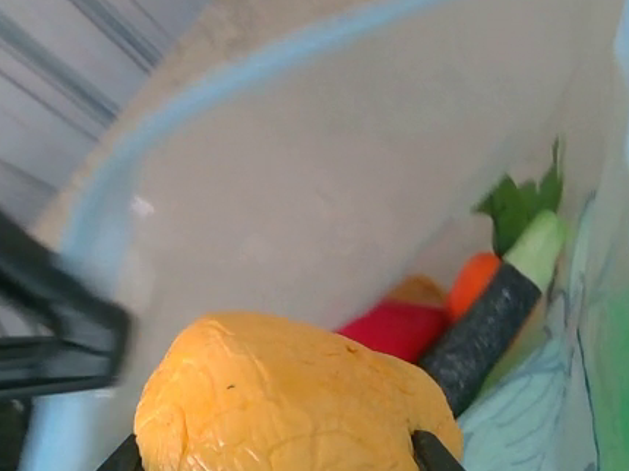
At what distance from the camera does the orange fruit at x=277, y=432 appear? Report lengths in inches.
It's roughly 3.1 inches from the lens.
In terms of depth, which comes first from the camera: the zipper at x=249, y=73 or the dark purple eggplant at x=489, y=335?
The dark purple eggplant is nearer the lens.
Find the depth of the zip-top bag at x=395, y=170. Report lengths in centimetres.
Somewhere near 40.6 centimetres.
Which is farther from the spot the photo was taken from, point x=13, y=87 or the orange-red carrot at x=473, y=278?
Point x=13, y=87 sits farther back.
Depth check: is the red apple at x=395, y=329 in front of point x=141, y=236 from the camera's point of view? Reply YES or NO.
YES
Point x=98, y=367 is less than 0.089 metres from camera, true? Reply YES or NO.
NO
